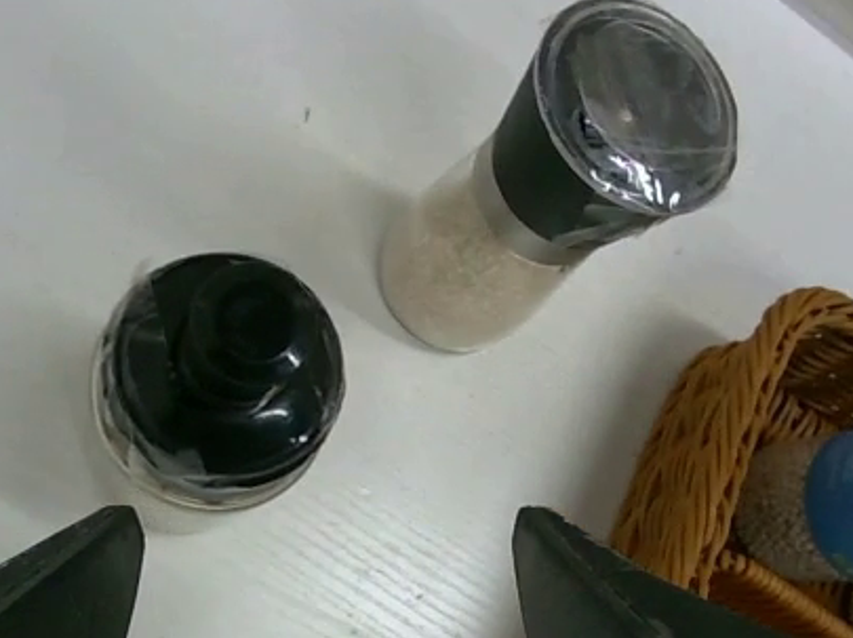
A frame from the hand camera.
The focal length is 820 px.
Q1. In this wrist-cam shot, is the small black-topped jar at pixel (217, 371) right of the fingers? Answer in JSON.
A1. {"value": false}

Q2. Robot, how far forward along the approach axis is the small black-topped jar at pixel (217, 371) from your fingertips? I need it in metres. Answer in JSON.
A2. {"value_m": 0.027}

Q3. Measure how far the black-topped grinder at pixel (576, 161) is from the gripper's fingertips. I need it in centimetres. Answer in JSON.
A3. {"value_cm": 11.8}

